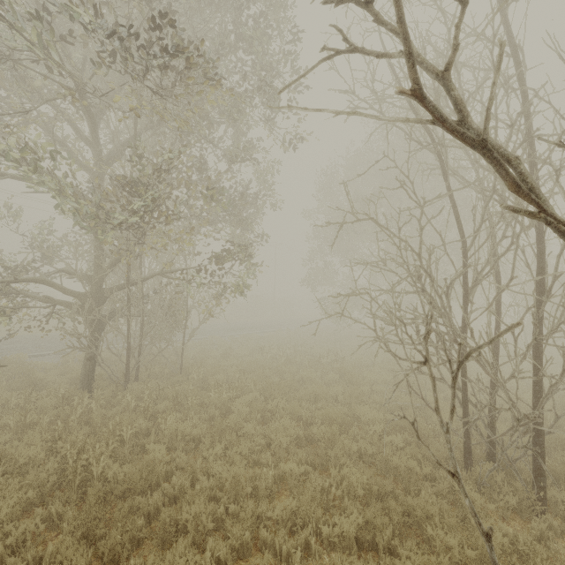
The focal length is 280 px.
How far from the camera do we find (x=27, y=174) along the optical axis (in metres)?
5.63

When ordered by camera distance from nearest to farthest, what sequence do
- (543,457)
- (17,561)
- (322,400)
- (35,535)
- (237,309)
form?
(17,561), (35,535), (543,457), (322,400), (237,309)

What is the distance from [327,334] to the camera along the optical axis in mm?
23438

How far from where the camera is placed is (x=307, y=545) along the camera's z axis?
4.01m

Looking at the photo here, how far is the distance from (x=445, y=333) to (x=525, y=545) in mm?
3098

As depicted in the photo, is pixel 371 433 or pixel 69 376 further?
pixel 69 376

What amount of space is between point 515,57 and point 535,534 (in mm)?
8211

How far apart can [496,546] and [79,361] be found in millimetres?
14754

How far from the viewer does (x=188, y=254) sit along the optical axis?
11461 mm

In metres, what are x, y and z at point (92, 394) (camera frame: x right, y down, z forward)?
(-5.45, 3.20, 8.09)

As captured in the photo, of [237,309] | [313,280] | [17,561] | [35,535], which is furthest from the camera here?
[237,309]

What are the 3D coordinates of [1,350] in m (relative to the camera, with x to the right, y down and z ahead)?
(-13.77, 3.31, 13.84)

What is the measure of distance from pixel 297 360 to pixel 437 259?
29.5 ft

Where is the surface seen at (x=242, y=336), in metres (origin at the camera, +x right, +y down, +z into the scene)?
(-2.73, 3.69, 19.19)

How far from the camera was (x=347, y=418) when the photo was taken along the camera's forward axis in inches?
306

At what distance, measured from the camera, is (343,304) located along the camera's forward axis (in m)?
23.5

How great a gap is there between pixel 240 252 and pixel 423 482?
767 cm

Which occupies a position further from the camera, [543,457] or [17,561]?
[543,457]

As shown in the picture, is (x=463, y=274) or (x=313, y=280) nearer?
(x=463, y=274)

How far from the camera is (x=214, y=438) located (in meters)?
6.16

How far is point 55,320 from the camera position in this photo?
85.5ft

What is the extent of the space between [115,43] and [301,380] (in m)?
11.1
